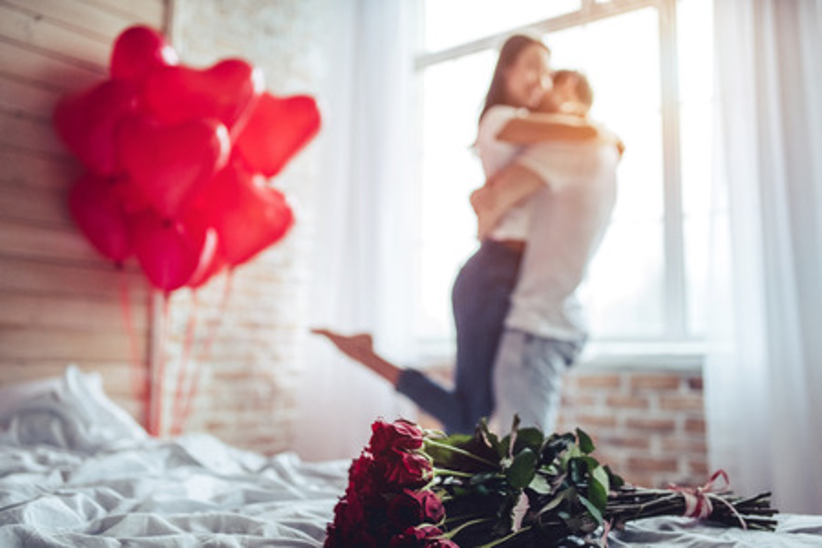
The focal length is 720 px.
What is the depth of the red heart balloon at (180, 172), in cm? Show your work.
Opposite edges: (117, 149), (230, 149)
Actual size: about 31.9 cm
Size in the image = 230 - 117 = 113 px
Distance = focal length * actual size / size in the image = 720 * 31.9 / 113 = 203.3 cm
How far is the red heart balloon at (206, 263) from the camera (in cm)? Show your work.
Opposite edges: (215, 229), (193, 288)
Actual size: about 20.0 cm
Size in the image = sqrt((215 - 193)^2 + (288 - 229)^2) = 63 px
Distance = focal length * actual size / size in the image = 720 * 20.0 / 63 = 228.6 cm
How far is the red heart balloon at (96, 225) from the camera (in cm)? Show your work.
Opposite edges: (86, 174), (118, 265)
Actual size: about 30.3 cm
Size in the image = sqrt((118 - 86)^2 + (265 - 174)^2) = 96 px
Distance = focal length * actual size / size in the image = 720 * 30.3 / 96 = 227.2 cm
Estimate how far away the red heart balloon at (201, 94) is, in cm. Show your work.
Opposite edges: (141, 94), (260, 94)
Actual size: about 35.4 cm
Size in the image = 260 - 141 = 119 px
Distance = focal length * actual size / size in the image = 720 * 35.4 / 119 = 214.2 cm
